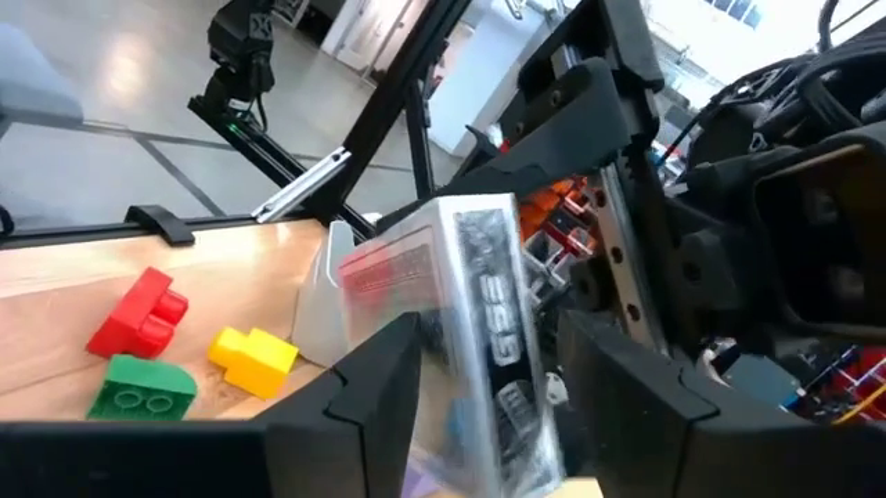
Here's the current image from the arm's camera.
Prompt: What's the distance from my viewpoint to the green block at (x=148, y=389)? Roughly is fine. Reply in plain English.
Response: Somewhere near 10 inches.

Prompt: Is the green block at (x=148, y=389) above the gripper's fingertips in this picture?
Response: No.

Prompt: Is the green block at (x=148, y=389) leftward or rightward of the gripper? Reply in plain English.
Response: Left for the green block at (x=148, y=389).

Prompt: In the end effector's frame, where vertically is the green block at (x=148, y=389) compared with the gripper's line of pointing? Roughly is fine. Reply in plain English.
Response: Looks like 4 inches down.

